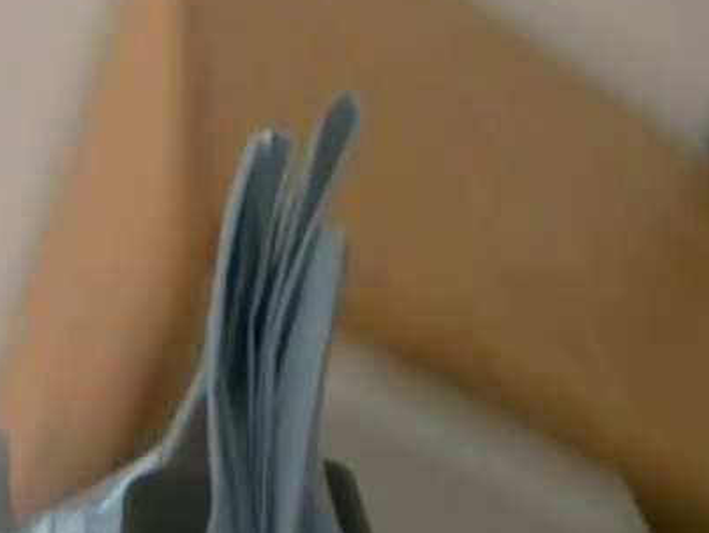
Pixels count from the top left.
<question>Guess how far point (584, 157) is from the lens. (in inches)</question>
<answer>18.2 in</answer>
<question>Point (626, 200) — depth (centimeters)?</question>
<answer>45.7 cm</answer>
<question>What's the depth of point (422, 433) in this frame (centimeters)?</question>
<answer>25.2 cm</answer>
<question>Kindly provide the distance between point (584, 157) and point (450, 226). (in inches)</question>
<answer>6.9 in</answer>
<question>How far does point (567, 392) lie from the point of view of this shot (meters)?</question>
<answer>0.278 m</answer>
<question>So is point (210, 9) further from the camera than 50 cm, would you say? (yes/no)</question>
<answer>no</answer>
